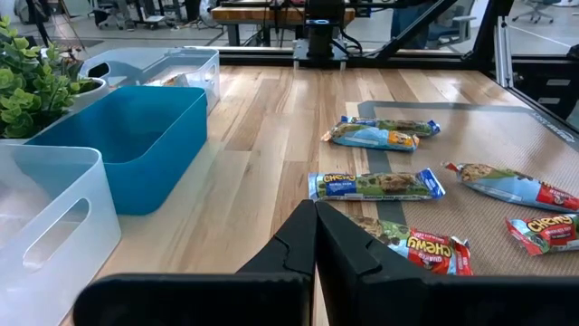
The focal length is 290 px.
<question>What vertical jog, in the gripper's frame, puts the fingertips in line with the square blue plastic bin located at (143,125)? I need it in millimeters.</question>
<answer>down by 34 mm</answer>
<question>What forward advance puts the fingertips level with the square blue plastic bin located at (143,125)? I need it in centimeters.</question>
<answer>32.4 cm</answer>
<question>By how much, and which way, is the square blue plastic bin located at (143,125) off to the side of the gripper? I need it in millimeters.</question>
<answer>left by 229 mm</answer>
